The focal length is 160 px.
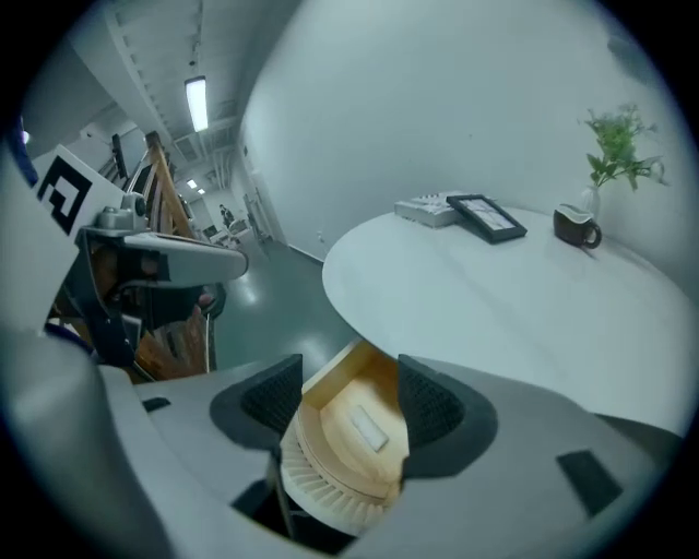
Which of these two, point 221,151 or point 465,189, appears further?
point 221,151

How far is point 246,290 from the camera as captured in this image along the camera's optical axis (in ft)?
6.24

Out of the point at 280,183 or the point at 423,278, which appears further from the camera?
the point at 280,183

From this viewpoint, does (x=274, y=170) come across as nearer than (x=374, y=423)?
No

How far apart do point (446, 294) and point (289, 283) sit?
70.70 inches

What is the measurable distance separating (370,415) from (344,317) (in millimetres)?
231

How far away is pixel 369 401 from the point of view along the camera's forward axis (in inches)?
11.15

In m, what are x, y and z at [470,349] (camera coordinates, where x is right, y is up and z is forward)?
(0.107, -0.064, 0.120)

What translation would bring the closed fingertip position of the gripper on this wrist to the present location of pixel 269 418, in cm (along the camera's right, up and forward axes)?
(-2.9, -1.1, -4.9)

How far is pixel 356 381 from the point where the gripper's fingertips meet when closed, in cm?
27.5

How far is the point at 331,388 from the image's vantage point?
0.28m

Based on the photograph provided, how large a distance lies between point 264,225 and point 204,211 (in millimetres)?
2025

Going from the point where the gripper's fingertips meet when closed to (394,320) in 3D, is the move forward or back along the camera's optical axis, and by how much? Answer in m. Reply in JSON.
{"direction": "forward", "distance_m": 0.062}

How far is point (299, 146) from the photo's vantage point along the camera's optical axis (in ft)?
3.46

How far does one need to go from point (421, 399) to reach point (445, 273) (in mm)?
187

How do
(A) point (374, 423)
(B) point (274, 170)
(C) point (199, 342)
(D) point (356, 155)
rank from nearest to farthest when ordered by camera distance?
(A) point (374, 423) → (D) point (356, 155) → (C) point (199, 342) → (B) point (274, 170)

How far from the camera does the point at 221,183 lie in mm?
3305

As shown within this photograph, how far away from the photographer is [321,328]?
1187 millimetres

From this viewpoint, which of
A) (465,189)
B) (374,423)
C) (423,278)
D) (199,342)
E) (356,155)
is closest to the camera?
(423,278)

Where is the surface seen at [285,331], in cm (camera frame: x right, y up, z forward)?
(-50.0, -42.5, 122.9)

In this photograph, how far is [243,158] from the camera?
2464mm

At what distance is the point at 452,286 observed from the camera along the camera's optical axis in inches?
7.35

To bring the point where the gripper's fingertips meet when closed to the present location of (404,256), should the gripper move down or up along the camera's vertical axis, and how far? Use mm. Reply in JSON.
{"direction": "up", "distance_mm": 90}

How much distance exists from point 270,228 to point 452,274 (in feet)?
11.94

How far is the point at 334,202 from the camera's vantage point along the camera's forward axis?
1.10m

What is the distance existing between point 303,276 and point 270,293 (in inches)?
16.20

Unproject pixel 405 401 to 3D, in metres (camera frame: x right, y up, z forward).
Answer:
(0.032, -0.068, 0.076)
